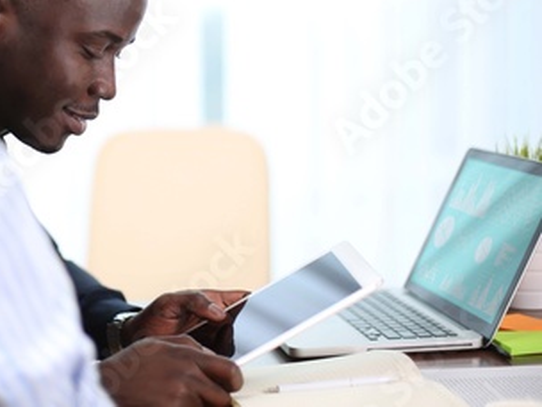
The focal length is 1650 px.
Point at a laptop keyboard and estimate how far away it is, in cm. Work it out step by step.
Location: (393, 320)
Edges: (343, 311), (455, 334)
Span in pixels = sqrt((455 - 343)^2 + (334 - 311)^2) = 114 px
Actual span ≈ 15.4 cm
Depth = focal length * actual span / span in pixels = 1650 * 15.4 / 114 = 222.9 cm
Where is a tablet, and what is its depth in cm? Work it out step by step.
Location: (302, 300)
Edges: (236, 341), (364, 261)
Span in pixels = sqrt((364 - 236)^2 + (341 - 261)^2) = 151 px
Actual span ≈ 17.9 cm
Depth = focal length * actual span / span in pixels = 1650 * 17.9 / 151 = 195.6 cm
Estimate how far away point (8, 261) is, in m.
1.366
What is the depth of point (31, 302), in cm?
136.9
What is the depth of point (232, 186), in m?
2.931
